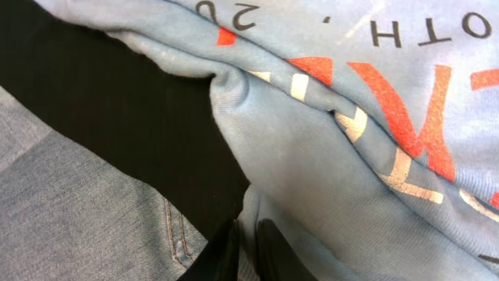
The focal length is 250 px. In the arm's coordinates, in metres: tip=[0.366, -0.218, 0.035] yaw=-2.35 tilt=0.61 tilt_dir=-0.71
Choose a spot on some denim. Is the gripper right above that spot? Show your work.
Denim: at (92, 227)
Spot straight below the gripper: (247, 229)
Error right in the picture ≈ -0.078 m
Error up in the picture ≈ -0.004 m
Picture right, in the arm's axes = (cos(yaw), sin(yaw)) = (cos(-2.35), sin(-2.35)) = (-0.703, -0.711)
Picture up, in the arm's axes = (-sin(yaw), cos(yaw)) = (0.711, -0.703)
Move = error right × picture right + error up × picture up = -0.078 × (-0.703, -0.711) + (-0.004) × (0.711, -0.703) = (0.052, 0.058) m
Goal = tip + move = (0.366, -0.218) + (0.052, 0.058) = (0.418, -0.160) m
Distance to move = √(0.052² + 0.058²) = 0.078 m
Lined up (within 0.02 m)? 0.078 ≥ 0.02, so no
